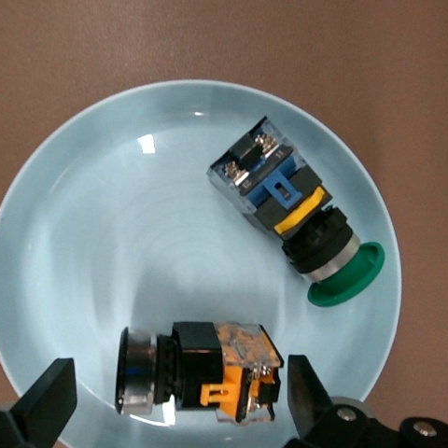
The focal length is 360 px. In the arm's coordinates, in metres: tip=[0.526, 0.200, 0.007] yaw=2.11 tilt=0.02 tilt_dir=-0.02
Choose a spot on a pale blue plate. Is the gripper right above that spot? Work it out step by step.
Pale blue plate: at (115, 235)
Going straight down, the gripper lands at: (183, 364)
Offset right in the image: about -0.033 m
Offset up in the image: about 0.058 m
Image right, in the arm's axes = (cos(yaw), sin(yaw)) = (cos(2.11), sin(2.11)) = (-0.513, 0.858)
Image up, in the arm's axes = (-sin(yaw), cos(yaw)) = (-0.858, -0.513)
Move = offset right * image right + offset up * image up = -0.033 * (-0.513, 0.858) + 0.058 * (-0.858, -0.513) = (-0.033, -0.058) m
New position = tip + move = (0.526, 0.200) + (-0.033, -0.058) = (0.493, 0.142) m
Distance to move = sqrt((-0.033)^2 + (-0.058)^2) = 0.067 m
Lined up (within 0.02 m)? 0.067 >= 0.02, so no
